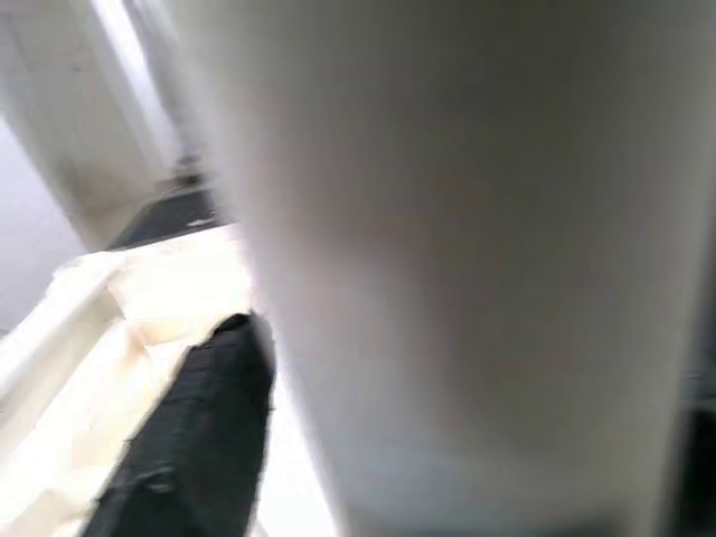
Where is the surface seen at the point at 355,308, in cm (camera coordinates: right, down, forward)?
(-0.1, 0.6, 5.6)

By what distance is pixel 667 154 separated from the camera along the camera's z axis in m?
0.048

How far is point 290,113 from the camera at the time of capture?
0.049 m

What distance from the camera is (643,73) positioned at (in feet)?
0.151

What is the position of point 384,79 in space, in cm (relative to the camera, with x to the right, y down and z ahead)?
(0.2, -1.8, 4.6)

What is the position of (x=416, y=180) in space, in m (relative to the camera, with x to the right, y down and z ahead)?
(0.006, -0.009, 0.049)

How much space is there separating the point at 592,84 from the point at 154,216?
2.508 feet

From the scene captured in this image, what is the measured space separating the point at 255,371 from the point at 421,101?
2.19 inches

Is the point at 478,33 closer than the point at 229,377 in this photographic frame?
Yes

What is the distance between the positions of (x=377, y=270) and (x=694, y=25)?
0.039 m

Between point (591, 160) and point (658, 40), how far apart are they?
0.041 feet

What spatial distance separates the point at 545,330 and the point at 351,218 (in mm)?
26

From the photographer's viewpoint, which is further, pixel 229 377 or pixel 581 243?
pixel 229 377

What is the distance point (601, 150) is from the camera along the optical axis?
47mm

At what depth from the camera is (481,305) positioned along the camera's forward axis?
52mm

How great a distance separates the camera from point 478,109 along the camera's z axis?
4.6 centimetres

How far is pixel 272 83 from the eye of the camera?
0.049m

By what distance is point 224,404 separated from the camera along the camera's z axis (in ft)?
0.225

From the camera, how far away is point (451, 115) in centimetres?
4.6
